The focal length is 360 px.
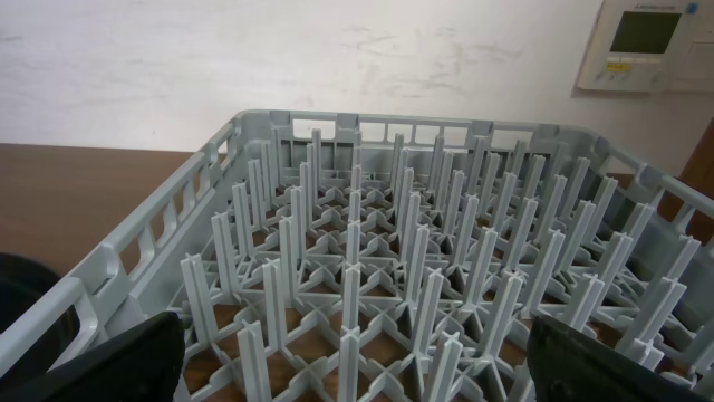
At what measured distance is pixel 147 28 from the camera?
1.766 ft

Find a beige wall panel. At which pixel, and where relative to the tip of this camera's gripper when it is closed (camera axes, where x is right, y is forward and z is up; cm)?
(649, 41), offset (42.2, 41.5, 25.9)

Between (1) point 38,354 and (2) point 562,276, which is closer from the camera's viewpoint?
(1) point 38,354

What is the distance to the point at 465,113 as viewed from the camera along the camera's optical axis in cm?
58.8

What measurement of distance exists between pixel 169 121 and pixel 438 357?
0.587m

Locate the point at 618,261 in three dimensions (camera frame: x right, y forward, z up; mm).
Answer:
(216, 292, -51)

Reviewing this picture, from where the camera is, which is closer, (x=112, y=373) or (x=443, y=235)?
(x=112, y=373)

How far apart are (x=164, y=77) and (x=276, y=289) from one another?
48.7cm

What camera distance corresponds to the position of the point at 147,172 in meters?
0.555

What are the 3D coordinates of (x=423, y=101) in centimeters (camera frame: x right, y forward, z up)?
(11.2, 58.1, 15.8)

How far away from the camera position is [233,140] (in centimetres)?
46.5

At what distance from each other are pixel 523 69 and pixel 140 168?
2.017 feet

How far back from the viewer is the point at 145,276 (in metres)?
0.267

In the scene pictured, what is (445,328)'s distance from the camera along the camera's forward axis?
292 mm

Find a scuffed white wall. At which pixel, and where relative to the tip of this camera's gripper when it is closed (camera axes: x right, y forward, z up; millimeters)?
[334, 56], offset (-30, 458, 254)

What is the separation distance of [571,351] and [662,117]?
70.0 cm

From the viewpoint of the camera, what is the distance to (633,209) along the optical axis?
1.306 ft

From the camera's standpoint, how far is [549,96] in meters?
0.568

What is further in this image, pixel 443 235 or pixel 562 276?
pixel 443 235
